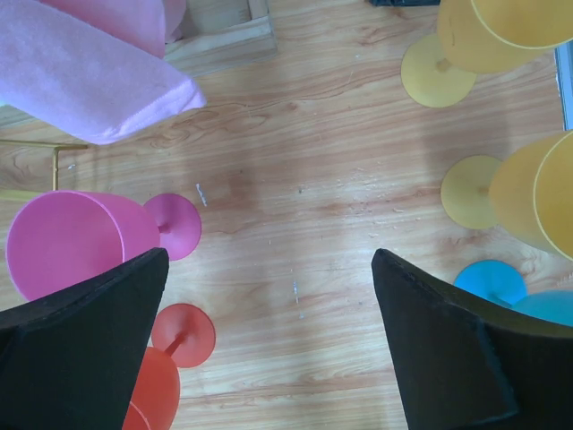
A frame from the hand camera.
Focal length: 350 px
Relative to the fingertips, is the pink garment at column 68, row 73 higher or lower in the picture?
higher
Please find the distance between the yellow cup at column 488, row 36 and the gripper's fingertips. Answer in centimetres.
17.5cm
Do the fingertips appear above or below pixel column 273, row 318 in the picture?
above
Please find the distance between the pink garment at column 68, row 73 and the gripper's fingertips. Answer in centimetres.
12.0cm
